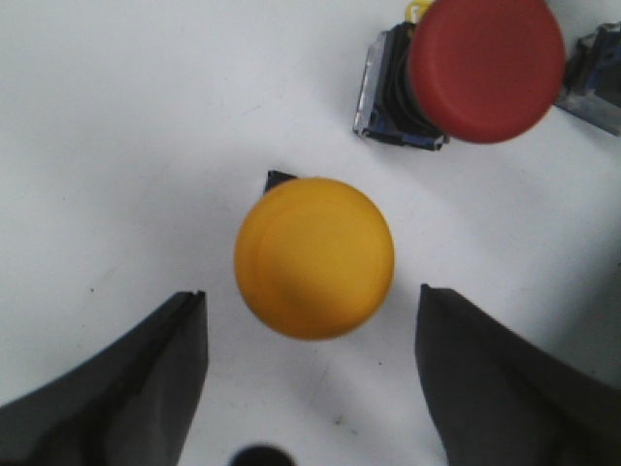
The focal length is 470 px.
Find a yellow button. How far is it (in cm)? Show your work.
Position in the image: (315, 251)
Edges: (314, 178), (314, 339)
Apparent size = 339 - 178 = 161 px
Actual size ~ 3.8 cm
Distance = focal length * actual size / apparent size = 470 * 3.8 / 161 = 11.1 cm
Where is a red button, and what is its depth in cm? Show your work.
Position in the image: (486, 62)
Edges: (408, 71), (563, 71)
Apparent size = 563 - 408 = 155 px
Actual size ~ 3.7 cm
Distance = focal length * actual size / apparent size = 470 * 3.7 / 155 = 11.2 cm
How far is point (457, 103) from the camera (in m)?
0.112
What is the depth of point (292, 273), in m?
0.109
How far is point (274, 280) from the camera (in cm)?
10.9
